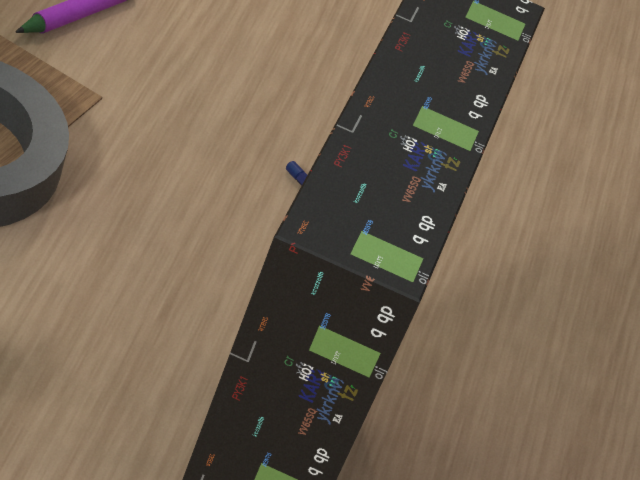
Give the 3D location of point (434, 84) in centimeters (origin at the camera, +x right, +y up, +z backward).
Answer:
(4.4, 6.0, -70.6)

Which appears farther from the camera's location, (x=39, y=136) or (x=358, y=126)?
(x=39, y=136)

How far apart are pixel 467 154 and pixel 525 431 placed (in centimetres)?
32.4

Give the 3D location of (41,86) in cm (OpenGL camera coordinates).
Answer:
(-15.5, 8.6, -101.6)

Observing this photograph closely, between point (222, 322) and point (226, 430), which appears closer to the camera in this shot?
point (226, 430)

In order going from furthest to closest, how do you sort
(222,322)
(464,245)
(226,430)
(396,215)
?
(464,245) > (222,322) > (226,430) > (396,215)

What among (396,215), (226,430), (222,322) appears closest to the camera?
(396,215)

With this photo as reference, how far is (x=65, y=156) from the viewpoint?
38.93 inches

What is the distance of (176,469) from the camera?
88.7cm

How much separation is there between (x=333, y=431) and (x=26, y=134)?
0.394m

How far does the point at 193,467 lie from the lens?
70.8 cm

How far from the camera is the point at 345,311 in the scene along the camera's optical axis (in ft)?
2.074

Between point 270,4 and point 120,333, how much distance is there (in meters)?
0.316

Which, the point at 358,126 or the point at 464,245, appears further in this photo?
the point at 464,245

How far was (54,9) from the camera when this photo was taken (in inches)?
42.78

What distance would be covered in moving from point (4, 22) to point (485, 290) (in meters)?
0.327

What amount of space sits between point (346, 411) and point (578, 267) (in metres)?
0.441

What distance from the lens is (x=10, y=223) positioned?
96.8cm

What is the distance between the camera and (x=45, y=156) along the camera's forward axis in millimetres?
977

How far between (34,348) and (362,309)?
329 millimetres

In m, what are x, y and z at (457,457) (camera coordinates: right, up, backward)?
(0.071, -0.113, -0.944)

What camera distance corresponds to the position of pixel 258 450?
27.17 inches

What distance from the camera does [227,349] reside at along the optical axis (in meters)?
0.952
